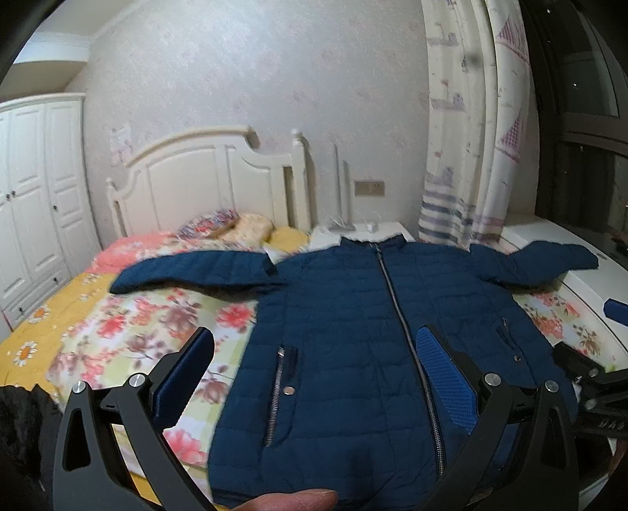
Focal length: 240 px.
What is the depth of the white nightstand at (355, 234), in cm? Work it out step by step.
Real size: about 53.9 cm
Edge pixels: (310, 238), (406, 230)
Size in the image = sqrt((406 - 310)^2 + (238 - 230)^2) = 96 px
Distance = focal length * real size / size in the image = 240 * 53.9 / 96 = 134.8 cm
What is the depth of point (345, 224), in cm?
139.8
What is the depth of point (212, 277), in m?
0.505
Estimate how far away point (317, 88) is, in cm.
110.2
